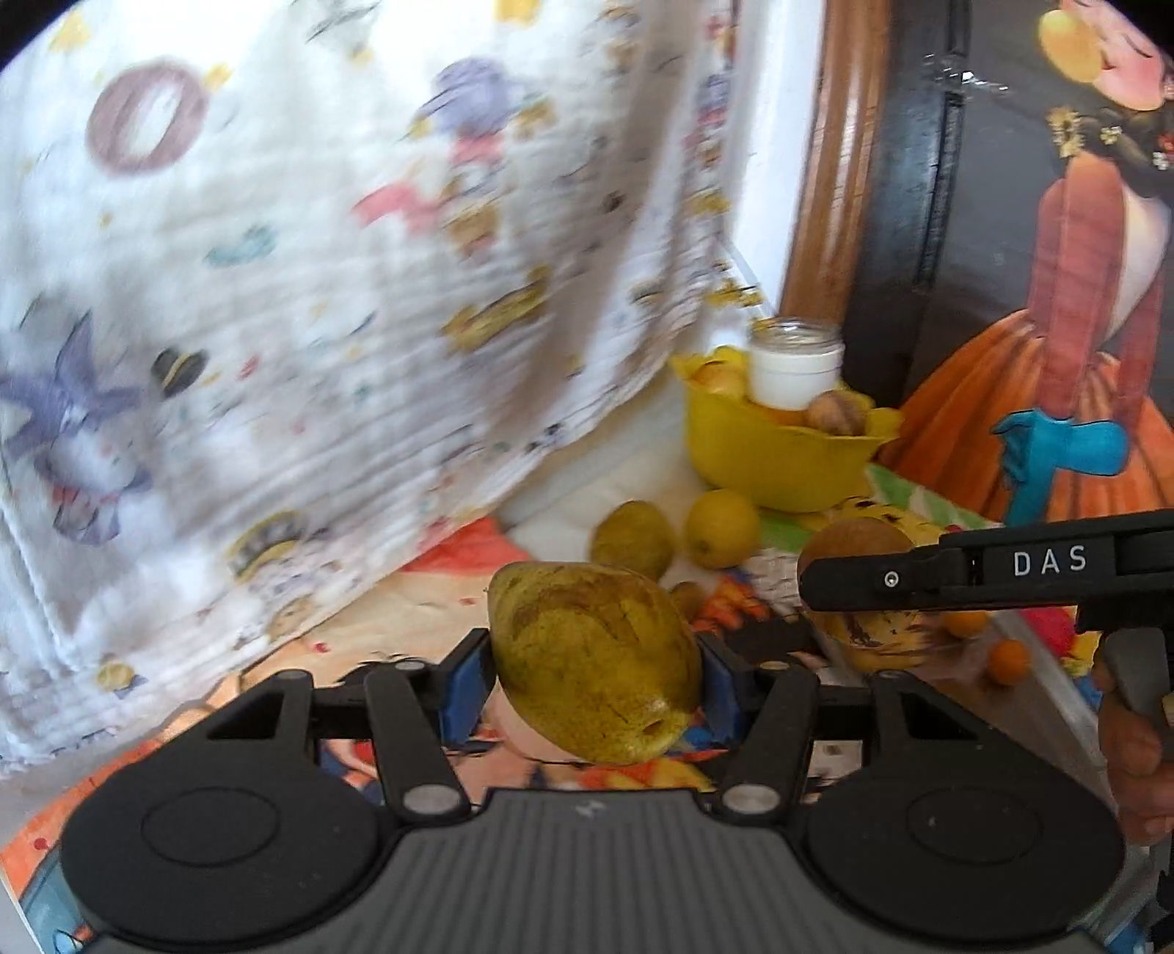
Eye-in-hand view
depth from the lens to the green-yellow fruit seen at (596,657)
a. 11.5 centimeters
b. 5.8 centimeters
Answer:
a.
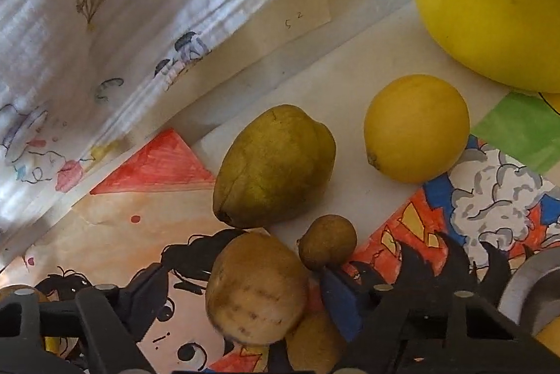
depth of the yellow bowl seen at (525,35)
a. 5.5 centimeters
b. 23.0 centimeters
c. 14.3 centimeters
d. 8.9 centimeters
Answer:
c.
